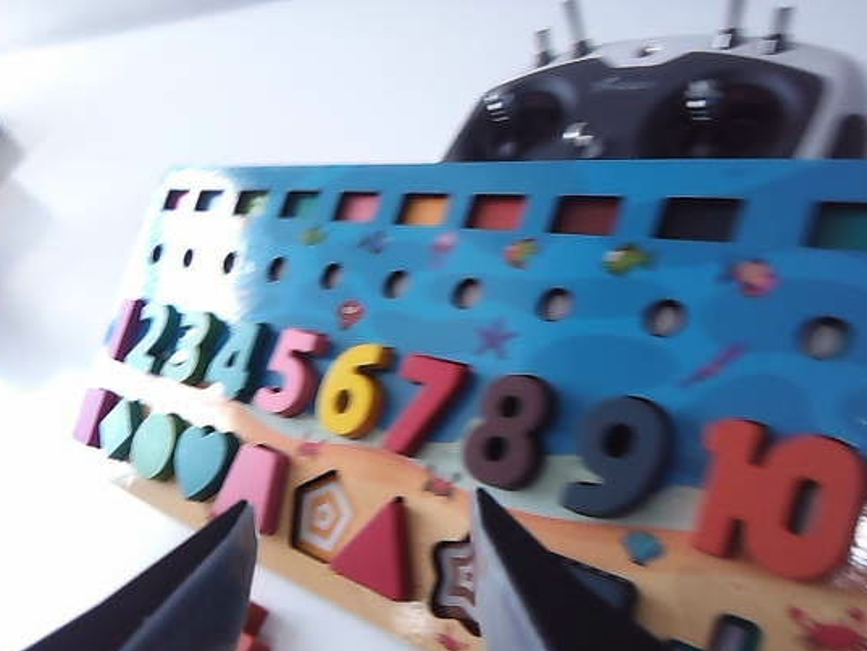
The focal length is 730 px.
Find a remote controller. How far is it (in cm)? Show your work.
Location: (653, 99)
Edges: (506, 81), (863, 77)
Size in the image = √((863 − 506)² + (81 − 77)²) = 357 px
Real size ≈ 14.5 cm
Distance = focal length × real size ÷ size in the image = 730 × 14.5 ÷ 357 = 29.6 cm
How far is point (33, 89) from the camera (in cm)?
85.5
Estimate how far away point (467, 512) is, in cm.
25.4
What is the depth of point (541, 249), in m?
0.266
